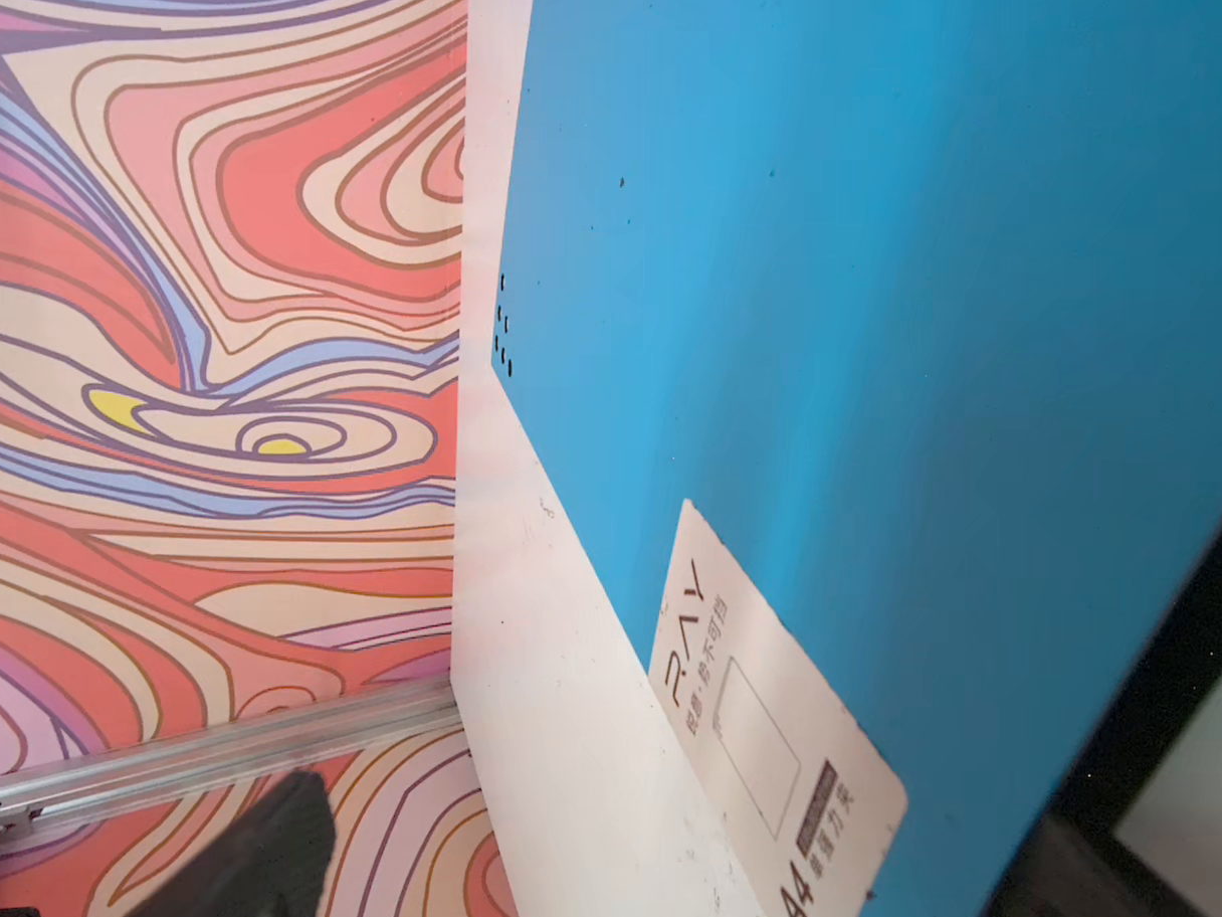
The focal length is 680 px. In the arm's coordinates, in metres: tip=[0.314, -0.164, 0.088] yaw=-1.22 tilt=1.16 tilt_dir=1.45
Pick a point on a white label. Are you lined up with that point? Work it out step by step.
White label: at (807, 795)
Where the gripper would land if lowered straight down: (862, 753)
Offset right in the picture: about -0.016 m
Offset up in the picture: about -0.015 m
Picture right, in the arm's axes = (cos(yaw), sin(yaw)) = (cos(-1.22), sin(-1.22)) = (0.344, -0.939)
Picture up, in the arm's axes = (-sin(yaw), cos(yaw)) = (0.939, 0.344)
Move = offset right * picture right + offset up * picture up = -0.016 * (0.344, -0.939) + (-0.015) * (0.939, 0.344) = (-0.020, 0.010) m
New position = tip + move = (0.314, -0.164) + (-0.020, 0.010) = (0.294, -0.154) m
Length of the move = sqrt((-0.020)^2 + 0.010^2) = 0.022 m
Lined up (within 0.02 m)? 0.022 >= 0.02, so no
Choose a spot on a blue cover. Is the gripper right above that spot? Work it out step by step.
Blue cover: at (988, 137)
Where the gripper would land if lowered straight down: (862, 753)
Offset right in the picture: about 0.023 m
Offset up in the picture: about 0.086 m
Picture right, in the arm's axes = (cos(yaw), sin(yaw)) = (cos(-1.22), sin(-1.22)) = (0.344, -0.939)
Picture up, in the arm's axes = (-sin(yaw), cos(yaw)) = (0.939, 0.344)
Move = offset right * picture right + offset up * picture up = 0.023 * (0.344, -0.939) + 0.086 * (0.939, 0.344) = (0.089, 0.008) m
New position = tip + move = (0.314, -0.164) + (0.089, 0.008) = (0.403, -0.156) m
Length of the move = sqrt(0.089^2 + 0.008^2) = 0.089 m
Lined up (within 0.02 m)? 0.089 >= 0.02, so no
